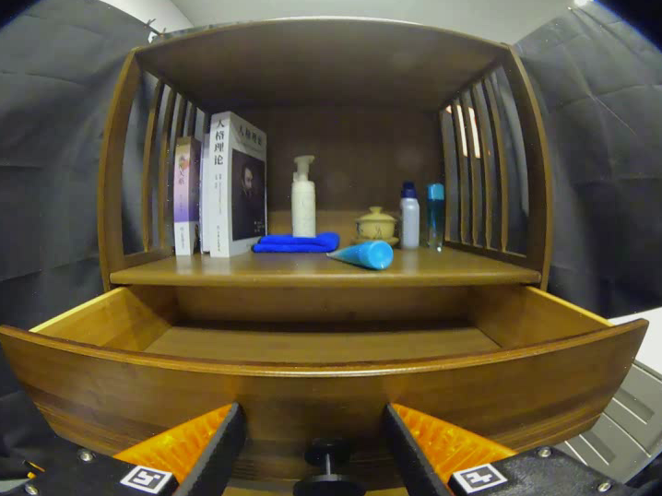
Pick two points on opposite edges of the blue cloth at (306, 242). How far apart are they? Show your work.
Actual span ≈ 13.9 cm
Opposite edges: (257, 242), (338, 242)
Apparent span = 338 - 257 = 81 px
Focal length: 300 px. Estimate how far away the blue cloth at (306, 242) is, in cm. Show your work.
Distance from the camera = focal length · actual span / apparent span = 300 · 13.9 / 81 = 51.5 cm
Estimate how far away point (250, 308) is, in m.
0.470
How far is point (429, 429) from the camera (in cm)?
11.3
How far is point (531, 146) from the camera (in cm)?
26.9
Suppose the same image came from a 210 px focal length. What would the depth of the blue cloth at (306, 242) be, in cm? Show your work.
Distance from the camera = focal length · actual span / apparent span = 210 · 13.9 / 81 = 36.0 cm
